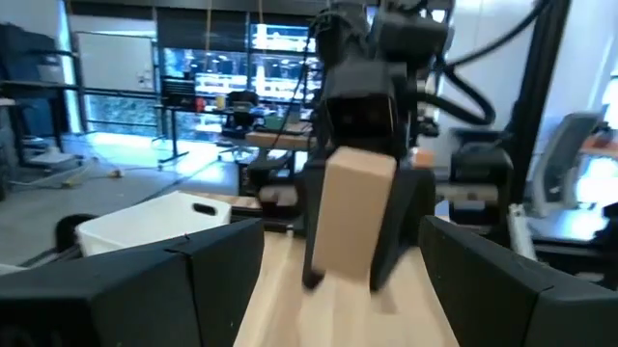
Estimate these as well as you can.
**Question:** Is the spot at pixel (x=254, y=43) more than 250 centimeters from where the picture was taken? (yes/no)
**Answer:** yes

**Question:** Is it more than 670 centimeters from the camera to the spot at pixel (x=19, y=101)? (yes/no)
**Answer:** no

**Question:** How far into the scene is the spot at pixel (x=101, y=59), counting from the camera? In centimetres, please.
**Answer:** 418 centimeters

**Question:** Figure out whether the spot at pixel (x=102, y=68) or the spot at pixel (x=325, y=307) is nearer the camera.
**Answer:** the spot at pixel (x=325, y=307)

**Question:** How far are the spot at pixel (x=101, y=59) and the spot at pixel (x=102, y=68) from each other? In centimetres, please.
**Answer:** 12 centimeters

**Question:** How far back from the lens is the spot at pixel (x=145, y=163)? In centimetres, please.
**Answer:** 378 centimeters

**Question:** Could you estimate how far the spot at pixel (x=122, y=64) is from the camera? In centimetres, please.
**Answer:** 420 centimeters

